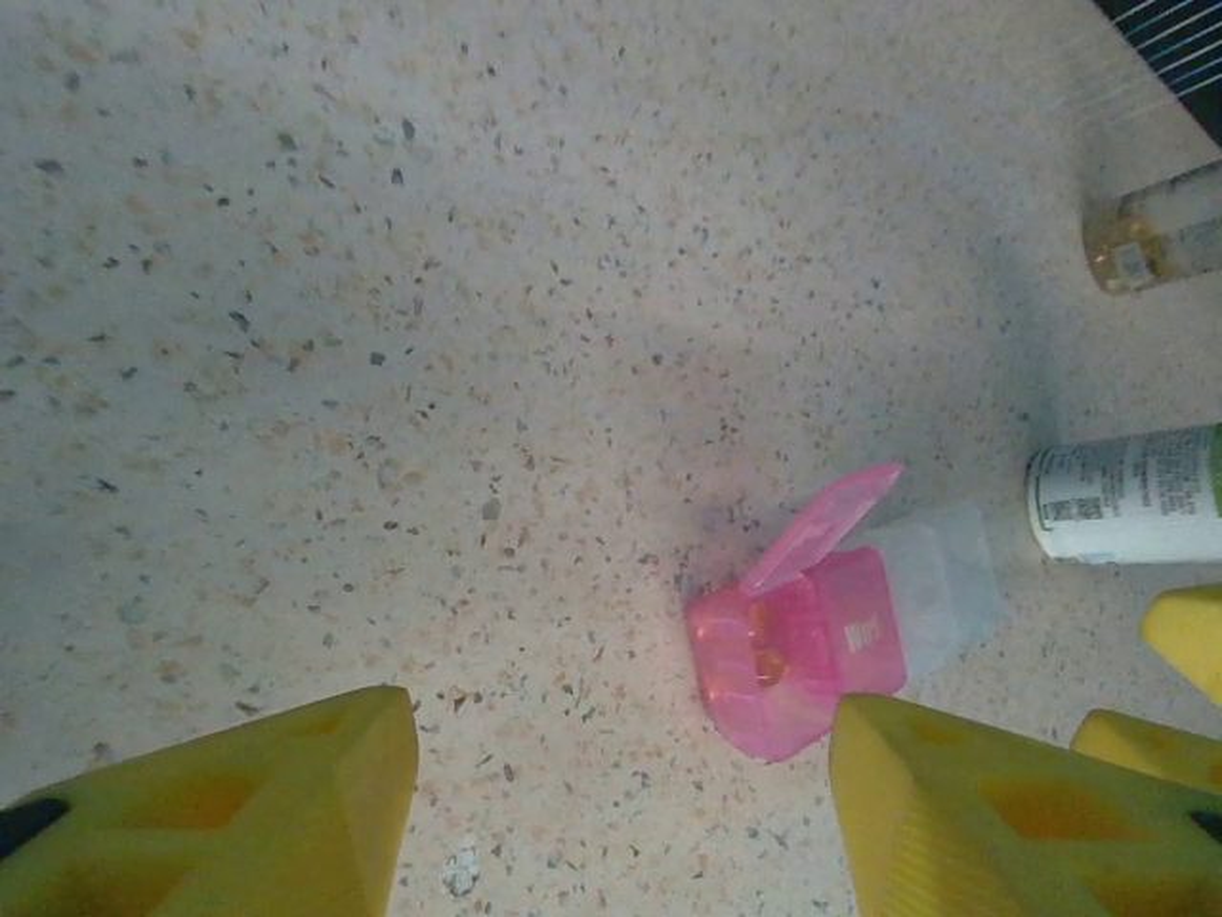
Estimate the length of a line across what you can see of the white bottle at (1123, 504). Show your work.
Physical size ≈ 4.8 cm
Edge pixels: (1123, 438), (1123, 562)
Size in the image = 562 - 438 = 124 px
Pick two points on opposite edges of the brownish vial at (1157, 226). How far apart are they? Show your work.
Physical size ≈ 4.8 cm
Edge pixels: (1147, 187), (1172, 279)
Size in the image = sqrt((1172 - 1147)^2 + (279 - 187)^2) = 95 px
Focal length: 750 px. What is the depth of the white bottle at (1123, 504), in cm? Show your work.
Distance = focal length * physical size / size in the image = 750 * 4.8 / 124 = 29.0 cm
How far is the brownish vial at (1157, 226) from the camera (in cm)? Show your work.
Distance = focal length * physical size / size in the image = 750 * 4.8 / 95 = 37.9 cm
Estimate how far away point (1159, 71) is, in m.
0.51
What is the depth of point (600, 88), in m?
0.20
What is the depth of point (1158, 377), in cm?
42.3
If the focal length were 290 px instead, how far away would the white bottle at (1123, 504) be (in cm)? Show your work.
Distance = focal length * physical size / size in the image = 290 * 4.8 / 124 = 11.2 cm
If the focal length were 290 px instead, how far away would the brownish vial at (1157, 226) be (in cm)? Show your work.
Distance = focal length * physical size / size in the image = 290 * 4.8 / 95 = 14.7 cm
